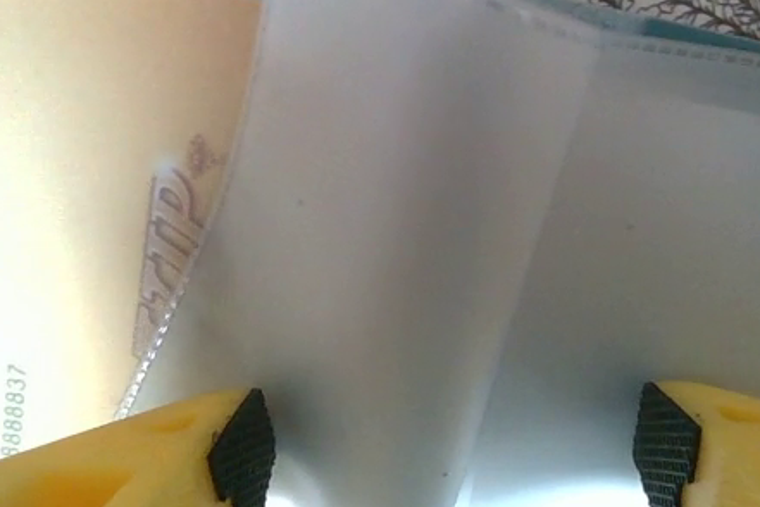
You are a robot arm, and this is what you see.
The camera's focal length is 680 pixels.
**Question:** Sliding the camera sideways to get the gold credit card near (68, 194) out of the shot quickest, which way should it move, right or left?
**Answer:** right

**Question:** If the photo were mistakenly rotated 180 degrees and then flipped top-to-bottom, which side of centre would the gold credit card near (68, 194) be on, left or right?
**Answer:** right

